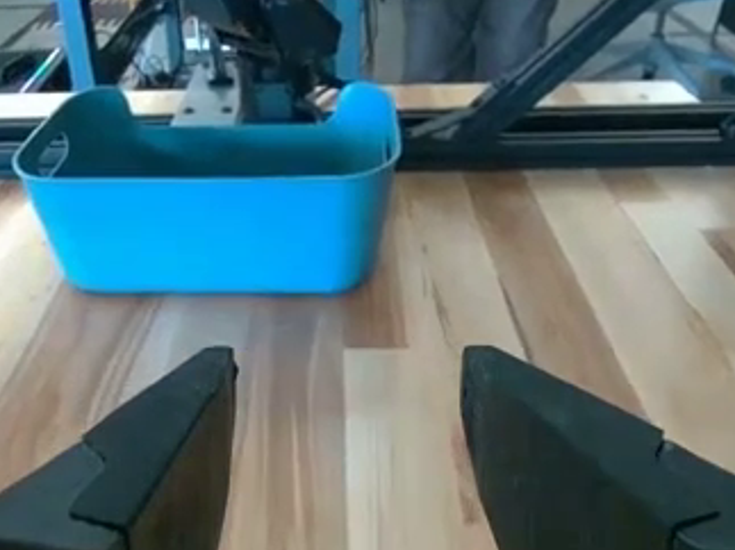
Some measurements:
1. Check whether the spot at pixel <94, 35> lies at a greater depth than the blue-grey bin near <208, 205>.
yep
2. How far apart are the spot at pixel <244, 317> and the blue-grey bin near <208, 205> in real space, point to point? [m]
0.067
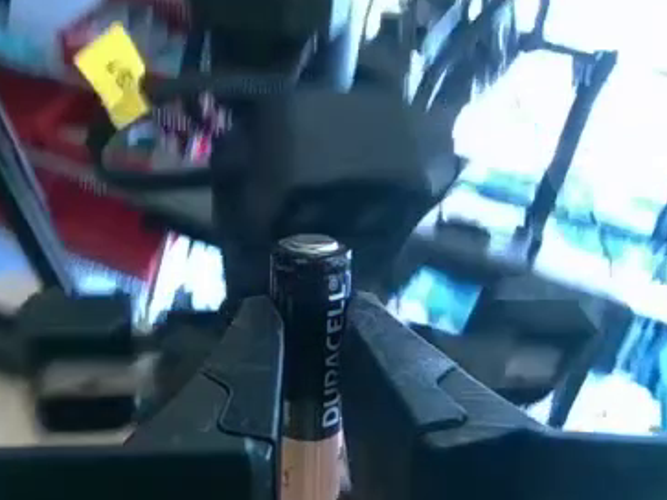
3. Check whether the copper-and-black battery near <313, 320> lies at a greater depth than the spot at pixel <285, 215>.
nope
4. How far apart are the spot at pixel <658, 149> and the spot at pixel <379, 364> in real space, point to point? [m]
3.621
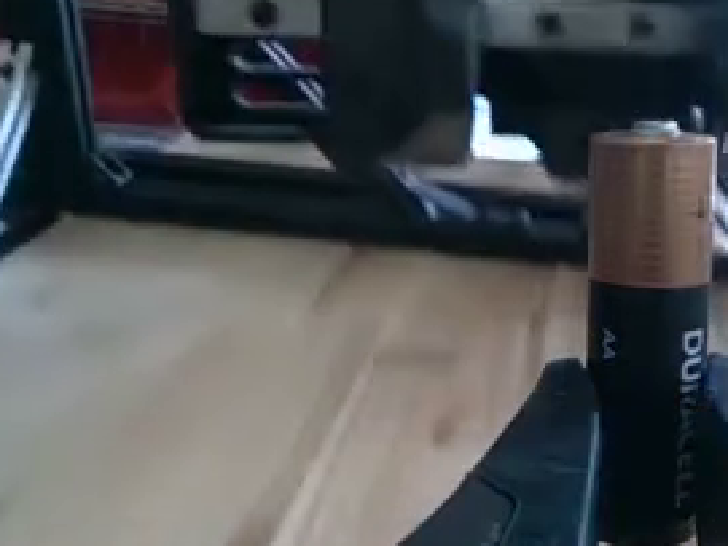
5. Check whether the copper-topped black battery near <651, 372> lies at a greater depth than the spot at pixel <30, 203>.
nope
6. How far apart are the spot at pixel <390, 509> and the copper-topped black battery near <651, 372> in real space, point to point? [m]
0.269
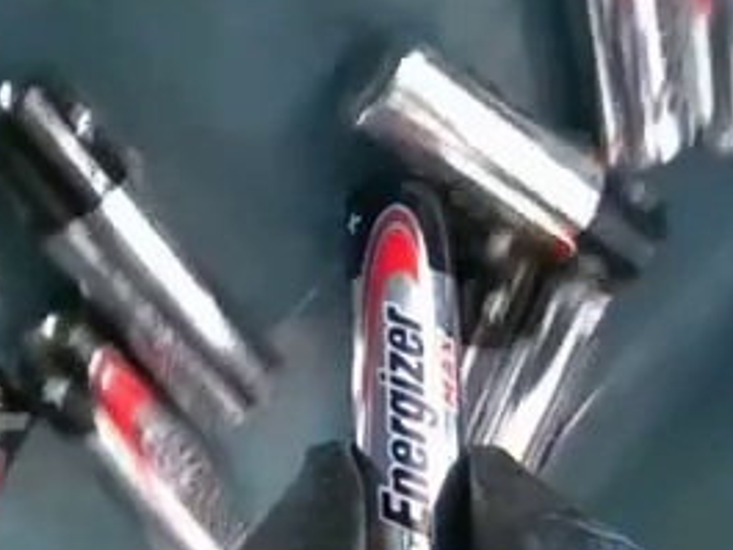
7. Check whether the battery near <402, 432> lies at a greater depth than the spot at pixel <620, 53>.
nope
8. How far apart are the battery near <402, 432> and the spot at pixel <62, 523> in real space, point to point? [m]
0.064
